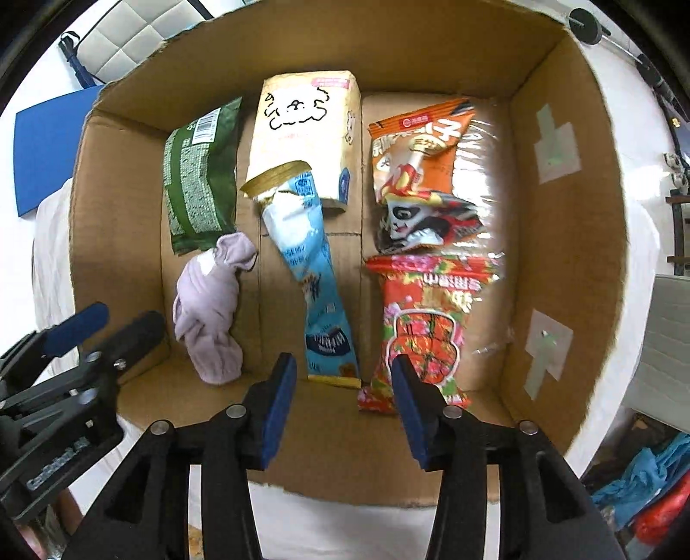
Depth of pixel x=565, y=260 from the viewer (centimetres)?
10.5
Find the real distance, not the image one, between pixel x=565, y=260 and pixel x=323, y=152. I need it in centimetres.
14.0
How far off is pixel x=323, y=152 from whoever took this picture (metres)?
0.122
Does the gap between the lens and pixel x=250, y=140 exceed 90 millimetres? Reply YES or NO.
YES.
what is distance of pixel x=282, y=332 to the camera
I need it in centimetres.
18.8
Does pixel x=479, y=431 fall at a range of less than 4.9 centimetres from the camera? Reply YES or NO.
NO.
